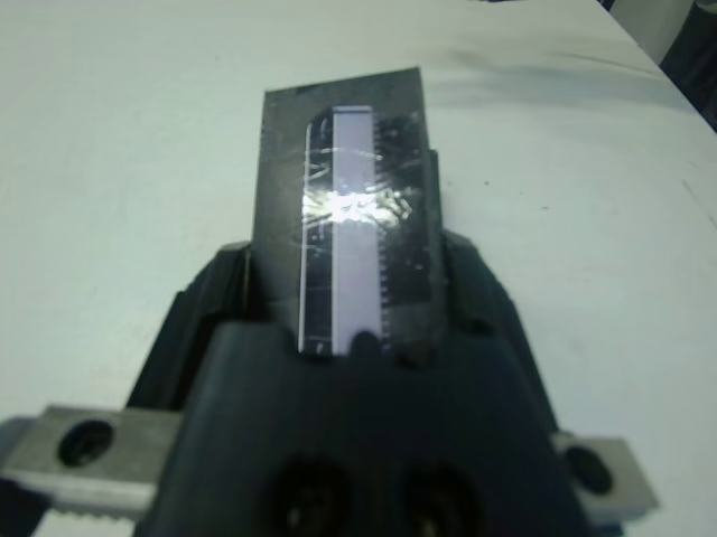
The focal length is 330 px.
> Point column 152, row 387 — depth?
~6 cm
> Distance of point column 183, row 208 from the lens?
~16 cm
> Find the glossy grey strip and give the pixel. (Use "unknown" if it's out of view.)
column 355, row 213
